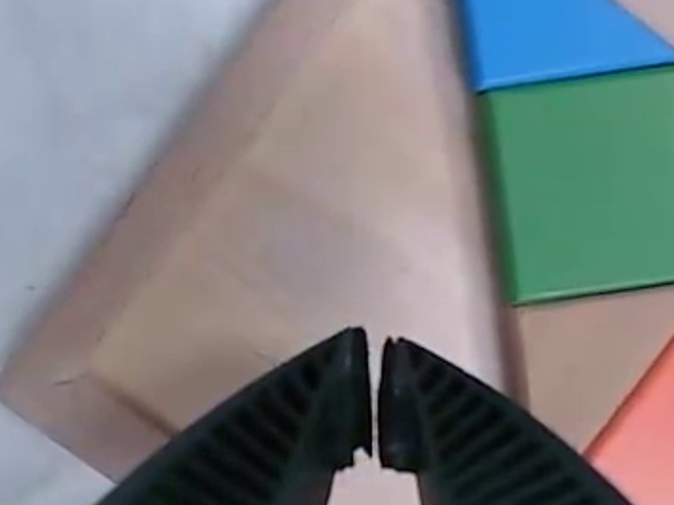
Next: the wooden tray @ 226,101 or point 314,420, which is closer to the camera?
A: point 314,420
B: the wooden tray @ 226,101
A
How much is the distance from the wooden tray @ 226,101 to point 401,242?
A: 7.8 cm
B: 1.8 cm
C: 3.7 cm
C
How far into the scene is point 441,228, counting from the camera?
A: 14.5 cm
B: 22.4 cm
A
